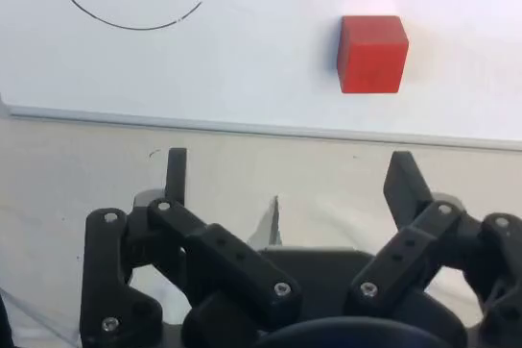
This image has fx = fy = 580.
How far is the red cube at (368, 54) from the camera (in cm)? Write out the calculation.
Actual size ≈ 6.3 cm
Edge pixels: (337, 54), (407, 54)
Size in the image = 407 - 337 = 70 px
Depth = focal length * actual size / size in the image = 580 * 6.3 / 70 = 52.2 cm
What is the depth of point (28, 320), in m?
0.903
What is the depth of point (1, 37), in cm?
55.4
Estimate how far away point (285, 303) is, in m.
0.133
